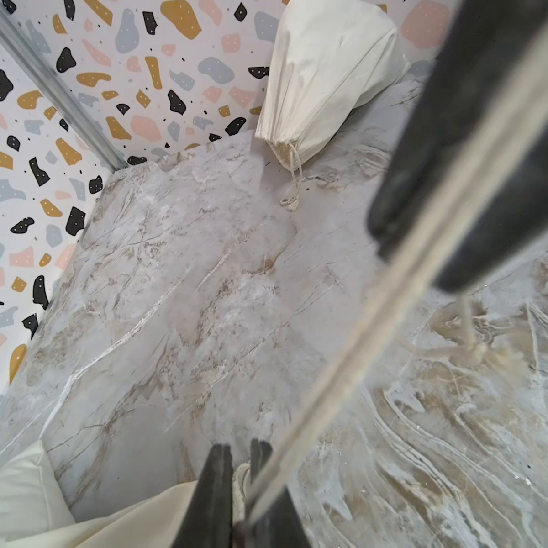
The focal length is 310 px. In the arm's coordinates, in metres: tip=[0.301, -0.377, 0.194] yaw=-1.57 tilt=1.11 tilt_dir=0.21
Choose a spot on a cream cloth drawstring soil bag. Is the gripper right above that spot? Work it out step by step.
Cream cloth drawstring soil bag: pixel (337, 55)
Spot straight below the gripper: (334, 488)
Gap right in the picture ≈ 0.086 m
Gap up in the picture ≈ 0.412 m
Picture right, in the arm's axes = (cos(yaw), sin(yaw)) = (cos(-1.57), sin(-1.57)) = (0.001, -1.000)
Picture up, in the arm's axes = (-sin(yaw), cos(yaw)) = (1.000, 0.001)
Move = gap right × picture right + gap up × picture up = 0.086 × (0.001, -1.000) + 0.412 × (1.000, 0.001) = (0.412, -0.086) m
New position = tip + move = (0.301, -0.377) + (0.412, -0.086) = (0.713, -0.463) m
Distance to move = √(0.412² + (-0.086)²) = 0.421 m
Lined up (within 0.02 m)? 0.421 ≥ 0.02, so no
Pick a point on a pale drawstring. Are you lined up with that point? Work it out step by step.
Pale drawstring: pixel (291, 202)
Spot straight below the gripper: (334, 488)
Gap right in the picture ≈ -0.004 m
Gap up in the picture ≈ 0.294 m
Picture right, in the arm's axes = (cos(yaw), sin(yaw)) = (cos(-1.57), sin(-1.57)) = (0.001, -1.000)
Picture up, in the arm's axes = (-sin(yaw), cos(yaw)) = (1.000, 0.001)
Move = gap right × picture right + gap up × picture up = -0.004 × (0.001, -1.000) + 0.294 × (1.000, 0.001) = (0.294, 0.004) m
New position = tip + move = (0.301, -0.377) + (0.294, 0.004) = (0.595, -0.373) m
Distance to move = √(0.294² + 0.004²) = 0.294 m
Lined up (within 0.02 m)? 0.294 ≥ 0.02, so no
